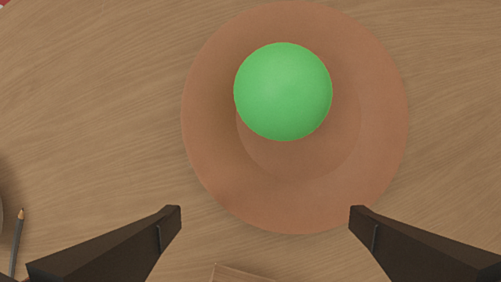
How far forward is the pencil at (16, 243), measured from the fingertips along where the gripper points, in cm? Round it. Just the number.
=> 3
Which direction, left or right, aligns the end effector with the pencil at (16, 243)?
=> left
